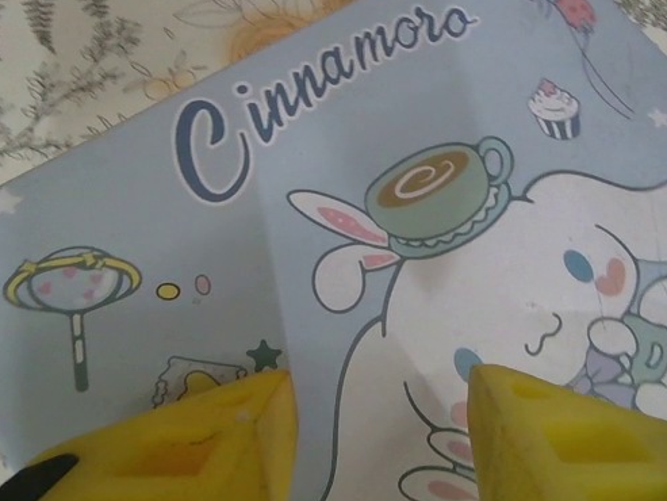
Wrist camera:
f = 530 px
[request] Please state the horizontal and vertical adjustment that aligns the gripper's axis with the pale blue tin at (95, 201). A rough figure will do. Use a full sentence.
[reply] To aim the arm at the pale blue tin at (95, 201), jog it 6cm left and 2cm up.
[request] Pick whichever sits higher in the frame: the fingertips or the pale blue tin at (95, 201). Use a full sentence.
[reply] The pale blue tin at (95, 201) is higher in the frame.
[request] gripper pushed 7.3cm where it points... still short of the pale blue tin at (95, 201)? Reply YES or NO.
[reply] NO.
